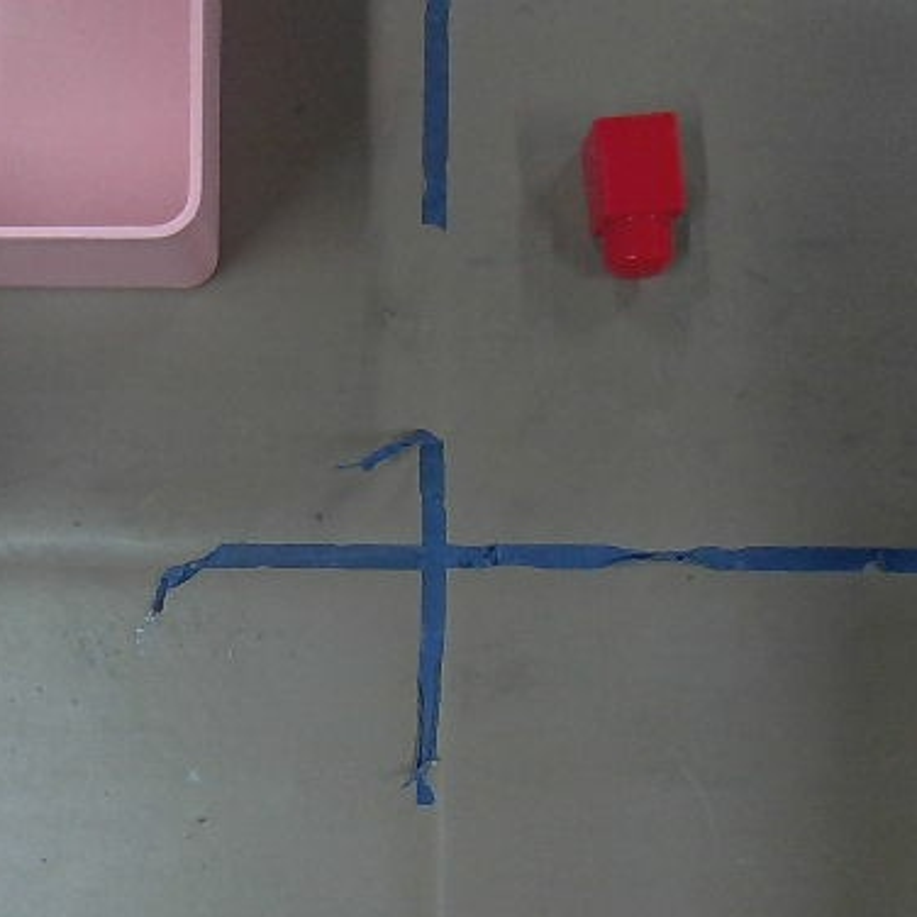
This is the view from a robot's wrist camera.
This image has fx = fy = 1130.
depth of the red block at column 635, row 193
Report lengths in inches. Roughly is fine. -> Around 17 inches.
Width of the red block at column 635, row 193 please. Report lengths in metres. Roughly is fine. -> Around 0.04 metres.
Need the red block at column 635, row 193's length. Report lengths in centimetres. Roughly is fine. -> Around 6 centimetres.
